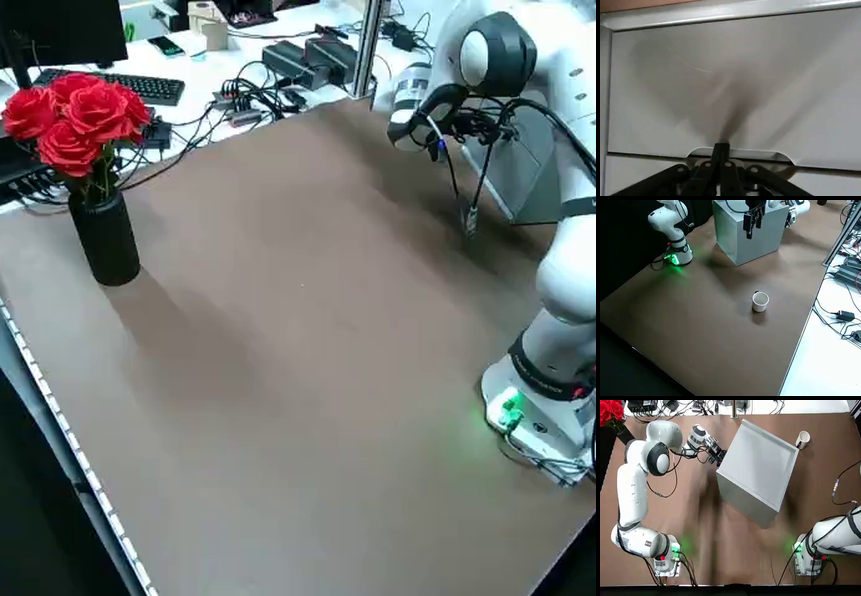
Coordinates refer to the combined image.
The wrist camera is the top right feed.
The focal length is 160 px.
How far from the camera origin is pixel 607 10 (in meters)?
0.176

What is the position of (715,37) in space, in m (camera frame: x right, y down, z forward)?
(-0.016, -0.066, 0.166)

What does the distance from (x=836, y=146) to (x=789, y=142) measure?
40 mm

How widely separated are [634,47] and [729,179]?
0.601 feet

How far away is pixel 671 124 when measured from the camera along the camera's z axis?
0.171m

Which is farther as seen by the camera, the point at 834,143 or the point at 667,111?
the point at 667,111

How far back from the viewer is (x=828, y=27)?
0.474 ft

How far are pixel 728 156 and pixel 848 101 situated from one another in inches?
4.56

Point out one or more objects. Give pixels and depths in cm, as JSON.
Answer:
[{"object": "drawer", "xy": [734, 81], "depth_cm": 16.0}]

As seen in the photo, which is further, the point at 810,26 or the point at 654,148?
the point at 654,148

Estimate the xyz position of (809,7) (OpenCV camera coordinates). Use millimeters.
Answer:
(73, -87, 147)

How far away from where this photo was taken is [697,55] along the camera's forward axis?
169 mm

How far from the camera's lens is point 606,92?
7.46 inches

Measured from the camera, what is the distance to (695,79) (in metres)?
0.168

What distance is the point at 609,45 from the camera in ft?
0.628

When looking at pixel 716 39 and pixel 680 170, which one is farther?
pixel 716 39

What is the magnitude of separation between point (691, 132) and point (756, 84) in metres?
0.084

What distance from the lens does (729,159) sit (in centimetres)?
13.2
